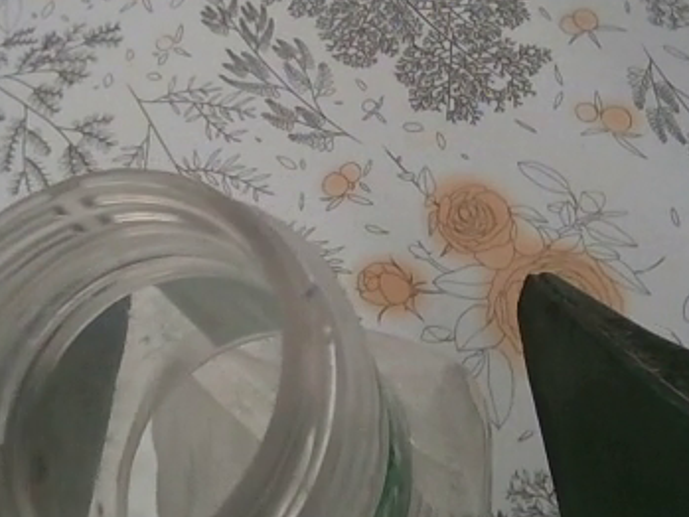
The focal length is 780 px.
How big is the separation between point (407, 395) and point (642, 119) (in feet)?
0.44

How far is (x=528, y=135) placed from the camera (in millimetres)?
290

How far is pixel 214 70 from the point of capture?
1.057 feet

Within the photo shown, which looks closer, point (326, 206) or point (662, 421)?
point (662, 421)

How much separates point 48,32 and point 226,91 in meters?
0.10

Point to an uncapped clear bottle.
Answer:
(141, 409)

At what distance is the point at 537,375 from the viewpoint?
0.14m

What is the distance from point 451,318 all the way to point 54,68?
0.21 m

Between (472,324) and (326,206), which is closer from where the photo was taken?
(472,324)

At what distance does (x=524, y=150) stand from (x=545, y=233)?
3.4 centimetres

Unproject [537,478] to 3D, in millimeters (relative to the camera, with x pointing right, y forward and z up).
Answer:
(59, 244, -67)

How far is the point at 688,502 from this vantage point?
0.271 feet

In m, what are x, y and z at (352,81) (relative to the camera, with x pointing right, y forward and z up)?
(0.003, 0.310, 0.072)

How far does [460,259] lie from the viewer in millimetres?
275

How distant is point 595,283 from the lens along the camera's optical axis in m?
0.27

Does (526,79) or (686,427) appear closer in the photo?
(686,427)

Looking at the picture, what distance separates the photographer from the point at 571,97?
0.961 feet

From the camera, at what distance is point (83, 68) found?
13.10 inches
